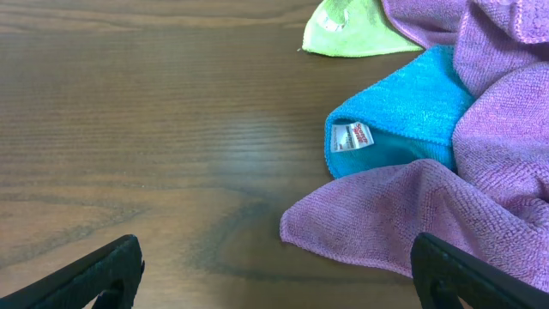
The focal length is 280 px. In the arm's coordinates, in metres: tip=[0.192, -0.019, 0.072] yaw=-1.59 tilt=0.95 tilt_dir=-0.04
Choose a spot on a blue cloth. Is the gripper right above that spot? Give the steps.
Blue cloth: at (410, 107)
Spot straight below the gripper: (267, 280)
Gap right in the picture ~ 0.101 m
Gap up in the picture ~ 0.113 m
Picture right, in the arm's axes = (cos(yaw), sin(yaw)) = (cos(-1.59), sin(-1.59)) = (-0.019, -1.000)
Picture up, in the arm's axes = (-sin(yaw), cos(yaw)) = (1.000, -0.019)
Move = gap right * picture right + gap up * picture up = 0.101 * (-0.019, -1.000) + 0.113 * (1.000, -0.019) = (0.111, -0.103) m
Target = tip + move = (0.192, -0.019) + (0.111, -0.103) = (0.303, -0.122) m
Distance to move = sqrt(0.111**2 + (-0.103)**2) = 0.151 m
Lined up (within 0.02 m)? 0.151 >= 0.02, so no
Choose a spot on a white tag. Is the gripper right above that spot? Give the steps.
White tag: at (352, 136)
Spot straight below the gripper: (267, 280)
Gap right in the picture ~ 0.059 m
Gap up in the picture ~ 0.095 m
Picture right, in the arm's axes = (cos(yaw), sin(yaw)) = (cos(-1.59), sin(-1.59)) = (-0.019, -1.000)
Picture up, in the arm's axes = (-sin(yaw), cos(yaw)) = (1.000, -0.019)
Move = gap right * picture right + gap up * picture up = 0.059 * (-0.019, -1.000) + 0.095 * (1.000, -0.019) = (0.094, -0.061) m
Target = tip + move = (0.192, -0.019) + (0.094, -0.061) = (0.286, -0.080) m
Distance to move = sqrt(0.094**2 + (-0.061)**2) = 0.112 m
Lined up (within 0.02 m)? 0.112 >= 0.02, so no
